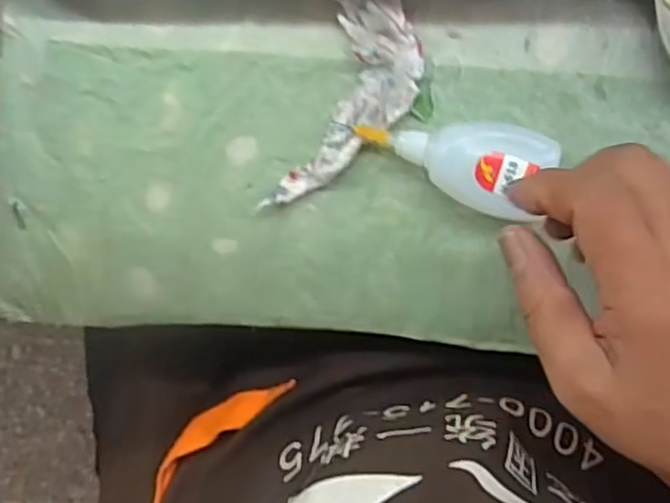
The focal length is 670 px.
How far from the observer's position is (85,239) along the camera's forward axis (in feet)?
1.241

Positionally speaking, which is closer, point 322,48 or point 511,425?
point 511,425

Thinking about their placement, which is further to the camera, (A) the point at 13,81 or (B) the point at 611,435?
(A) the point at 13,81

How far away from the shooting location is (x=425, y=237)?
1.162 ft

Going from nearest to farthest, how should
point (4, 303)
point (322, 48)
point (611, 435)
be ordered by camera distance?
point (611, 435) → point (322, 48) → point (4, 303)

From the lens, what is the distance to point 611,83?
324mm

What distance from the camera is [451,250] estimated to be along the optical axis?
1.156 feet

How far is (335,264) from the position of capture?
359 mm

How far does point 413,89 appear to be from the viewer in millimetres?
335

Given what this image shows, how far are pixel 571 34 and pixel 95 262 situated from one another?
0.274 m

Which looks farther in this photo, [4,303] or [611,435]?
[4,303]

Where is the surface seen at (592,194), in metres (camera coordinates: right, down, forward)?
(0.094, -0.021, 0.233)

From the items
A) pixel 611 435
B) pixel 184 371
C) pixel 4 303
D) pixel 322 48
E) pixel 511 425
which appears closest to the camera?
pixel 611 435

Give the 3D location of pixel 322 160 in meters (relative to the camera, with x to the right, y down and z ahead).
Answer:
(-0.004, -0.047, 0.343)

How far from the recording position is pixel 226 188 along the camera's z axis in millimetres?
364

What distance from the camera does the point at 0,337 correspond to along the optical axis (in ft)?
4.146

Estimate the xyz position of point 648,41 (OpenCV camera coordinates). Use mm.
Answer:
(162, -108, 317)

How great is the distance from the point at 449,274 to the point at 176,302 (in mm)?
142

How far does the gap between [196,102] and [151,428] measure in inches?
8.23

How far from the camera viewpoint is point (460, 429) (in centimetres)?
29.3

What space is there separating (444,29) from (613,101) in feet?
0.314

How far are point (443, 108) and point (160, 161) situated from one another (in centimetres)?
14.9

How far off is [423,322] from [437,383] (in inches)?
1.31
